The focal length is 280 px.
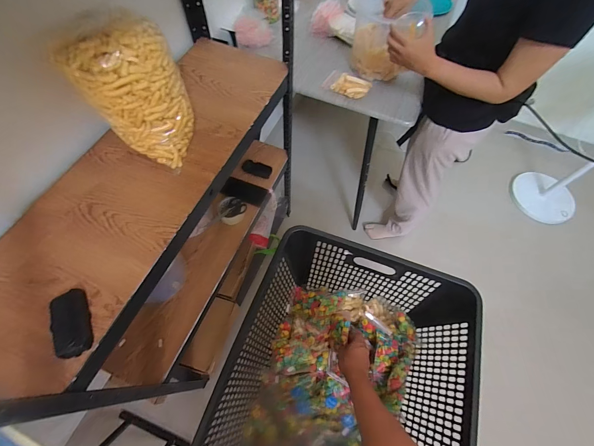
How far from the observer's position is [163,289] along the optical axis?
0.84m

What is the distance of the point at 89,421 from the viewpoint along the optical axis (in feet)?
3.27

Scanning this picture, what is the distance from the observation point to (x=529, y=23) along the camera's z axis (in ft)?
1.94

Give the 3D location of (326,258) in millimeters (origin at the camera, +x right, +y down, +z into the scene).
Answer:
(73, 88, 692)

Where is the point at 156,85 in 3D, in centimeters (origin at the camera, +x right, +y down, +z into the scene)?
(-25.2, -24.6, 50.6)

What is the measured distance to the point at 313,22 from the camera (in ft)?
3.25

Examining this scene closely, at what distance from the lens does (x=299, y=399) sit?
2.343ft

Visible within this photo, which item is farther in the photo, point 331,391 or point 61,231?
point 331,391

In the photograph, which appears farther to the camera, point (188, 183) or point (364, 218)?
point (364, 218)

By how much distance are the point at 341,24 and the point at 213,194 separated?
782 mm

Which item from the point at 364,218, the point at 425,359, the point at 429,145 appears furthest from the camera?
the point at 364,218

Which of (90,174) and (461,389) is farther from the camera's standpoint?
(90,174)

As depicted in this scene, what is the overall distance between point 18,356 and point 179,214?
12.98 inches

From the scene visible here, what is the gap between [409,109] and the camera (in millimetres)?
857

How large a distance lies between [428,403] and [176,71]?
2.762 ft

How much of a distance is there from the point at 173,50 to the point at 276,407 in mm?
975

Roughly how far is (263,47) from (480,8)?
0.64 meters

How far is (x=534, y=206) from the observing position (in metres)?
1.50

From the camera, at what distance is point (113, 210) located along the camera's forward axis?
58.1 cm

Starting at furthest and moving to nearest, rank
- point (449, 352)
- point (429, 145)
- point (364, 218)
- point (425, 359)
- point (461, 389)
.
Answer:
1. point (364, 218)
2. point (429, 145)
3. point (425, 359)
4. point (449, 352)
5. point (461, 389)

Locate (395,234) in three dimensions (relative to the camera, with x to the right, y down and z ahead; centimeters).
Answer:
(47.7, 5.5, 136.3)

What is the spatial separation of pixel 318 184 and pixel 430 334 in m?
1.04

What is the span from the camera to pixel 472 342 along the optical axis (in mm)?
532
